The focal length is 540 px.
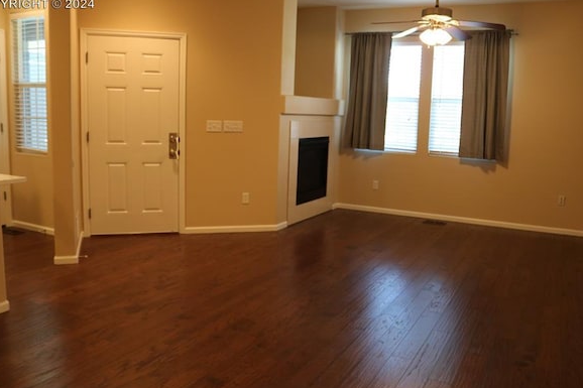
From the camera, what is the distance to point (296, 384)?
276 centimetres

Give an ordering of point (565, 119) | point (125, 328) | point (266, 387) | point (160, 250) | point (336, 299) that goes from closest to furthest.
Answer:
point (266, 387), point (125, 328), point (336, 299), point (160, 250), point (565, 119)

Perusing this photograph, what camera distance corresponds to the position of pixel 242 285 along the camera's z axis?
4.21m

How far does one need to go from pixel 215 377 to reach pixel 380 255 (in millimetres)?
2767

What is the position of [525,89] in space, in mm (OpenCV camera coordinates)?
(2775, -1247, 6383)

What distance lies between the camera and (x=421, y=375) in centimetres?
288

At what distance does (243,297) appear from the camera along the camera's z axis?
3.95 metres

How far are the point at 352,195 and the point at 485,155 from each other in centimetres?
187

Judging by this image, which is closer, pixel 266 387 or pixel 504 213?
pixel 266 387

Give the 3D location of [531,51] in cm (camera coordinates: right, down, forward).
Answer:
(281, -167, 630)

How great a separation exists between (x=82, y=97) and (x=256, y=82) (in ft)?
5.84

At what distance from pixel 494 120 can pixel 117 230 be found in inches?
178

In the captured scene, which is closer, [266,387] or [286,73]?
[266,387]

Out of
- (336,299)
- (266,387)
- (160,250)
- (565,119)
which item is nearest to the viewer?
(266,387)

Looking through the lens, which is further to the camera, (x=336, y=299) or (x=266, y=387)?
(x=336, y=299)

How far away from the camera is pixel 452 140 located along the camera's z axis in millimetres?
6868

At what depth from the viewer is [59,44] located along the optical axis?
431 cm

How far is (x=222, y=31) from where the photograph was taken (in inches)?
221

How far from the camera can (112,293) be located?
12.9 feet

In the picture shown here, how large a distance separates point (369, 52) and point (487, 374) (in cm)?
503

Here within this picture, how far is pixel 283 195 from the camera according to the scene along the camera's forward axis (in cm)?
618

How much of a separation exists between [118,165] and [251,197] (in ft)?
4.72

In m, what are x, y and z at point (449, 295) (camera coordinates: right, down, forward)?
(1.21, 0.78, 4.15)
